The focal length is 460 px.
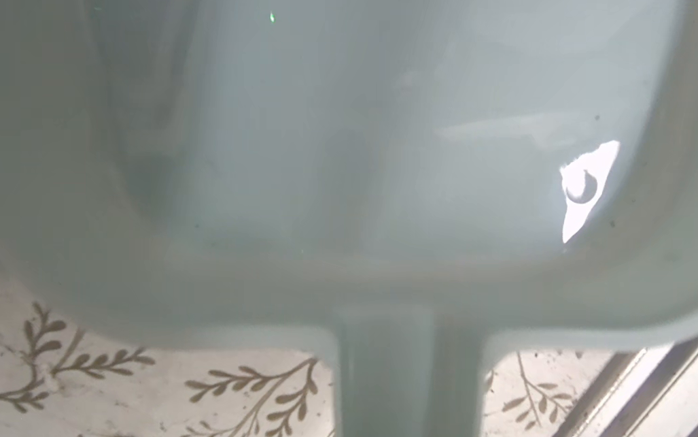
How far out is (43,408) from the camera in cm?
15.4

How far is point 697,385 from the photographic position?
0.138 metres

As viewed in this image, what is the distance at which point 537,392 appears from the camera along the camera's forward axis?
143mm

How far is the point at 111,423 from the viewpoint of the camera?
0.510ft

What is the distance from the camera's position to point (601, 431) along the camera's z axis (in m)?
0.147

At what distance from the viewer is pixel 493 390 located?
14.3cm
